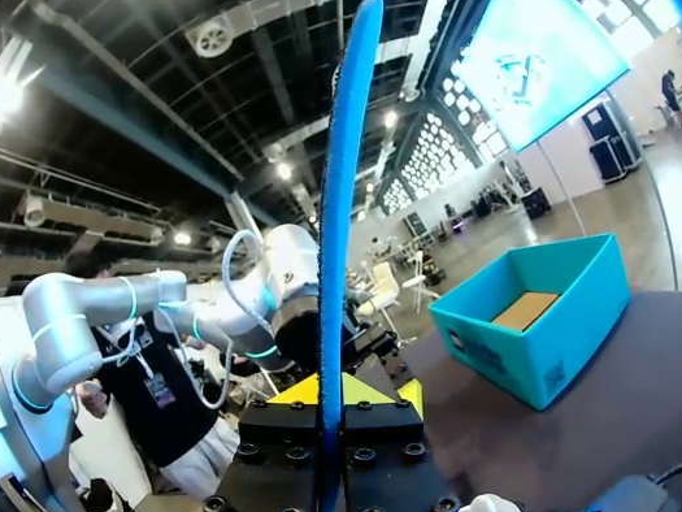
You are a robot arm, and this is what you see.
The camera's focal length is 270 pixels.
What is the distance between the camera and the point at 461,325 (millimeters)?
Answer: Looks like 458 millimeters.
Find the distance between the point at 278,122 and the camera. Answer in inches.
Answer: Close to 230.3 inches.
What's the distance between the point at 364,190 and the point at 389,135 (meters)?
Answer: Roughly 1.825 meters in a straight line.
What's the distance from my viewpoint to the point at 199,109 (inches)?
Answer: I'd say 165.3 inches.
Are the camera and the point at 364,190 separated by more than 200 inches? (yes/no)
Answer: Yes
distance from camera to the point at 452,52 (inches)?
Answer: 189.2 inches or so.
